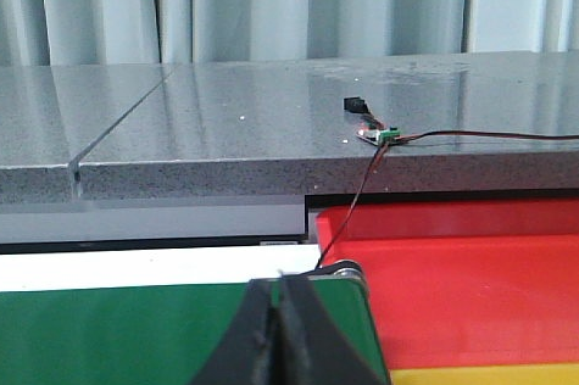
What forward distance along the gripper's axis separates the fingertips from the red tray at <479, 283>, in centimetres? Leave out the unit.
35.4
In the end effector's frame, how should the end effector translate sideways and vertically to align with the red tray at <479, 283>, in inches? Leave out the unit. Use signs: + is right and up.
(6.8, -8.3)
